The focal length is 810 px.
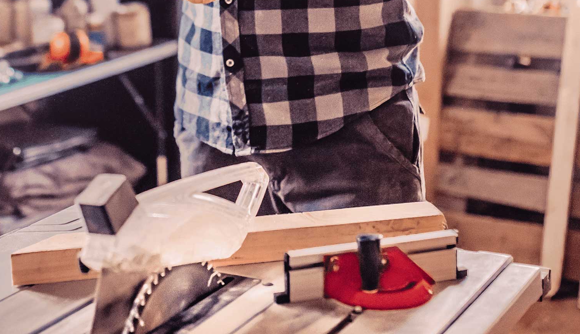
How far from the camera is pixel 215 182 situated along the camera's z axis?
1011 mm

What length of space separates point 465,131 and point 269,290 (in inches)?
73.4

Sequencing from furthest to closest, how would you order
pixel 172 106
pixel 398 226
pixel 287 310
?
pixel 172 106, pixel 398 226, pixel 287 310

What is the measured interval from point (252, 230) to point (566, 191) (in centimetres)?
175

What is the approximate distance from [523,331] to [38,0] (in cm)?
189

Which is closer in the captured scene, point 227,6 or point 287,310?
point 287,310

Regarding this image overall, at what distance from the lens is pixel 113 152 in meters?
2.93

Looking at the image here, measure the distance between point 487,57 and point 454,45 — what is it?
0.12 m

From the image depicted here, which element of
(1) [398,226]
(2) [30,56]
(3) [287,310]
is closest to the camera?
(3) [287,310]

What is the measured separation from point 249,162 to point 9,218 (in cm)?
156

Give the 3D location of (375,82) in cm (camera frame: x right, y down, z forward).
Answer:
(15, -15, 143)

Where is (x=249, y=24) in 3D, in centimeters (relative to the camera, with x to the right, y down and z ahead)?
(-7, -24, 140)

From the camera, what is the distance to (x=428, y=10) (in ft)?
8.96

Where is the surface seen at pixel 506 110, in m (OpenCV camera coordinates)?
(0.77, -0.20, 2.88)

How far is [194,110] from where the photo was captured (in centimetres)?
150

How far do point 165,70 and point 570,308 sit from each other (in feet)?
5.37

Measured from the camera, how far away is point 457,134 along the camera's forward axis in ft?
9.33

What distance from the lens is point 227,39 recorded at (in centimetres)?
140

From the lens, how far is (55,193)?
2.58 m

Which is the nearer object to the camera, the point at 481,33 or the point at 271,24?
the point at 271,24

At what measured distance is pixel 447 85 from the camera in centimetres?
284

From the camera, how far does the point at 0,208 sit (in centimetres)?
249

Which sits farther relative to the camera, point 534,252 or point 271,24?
point 534,252
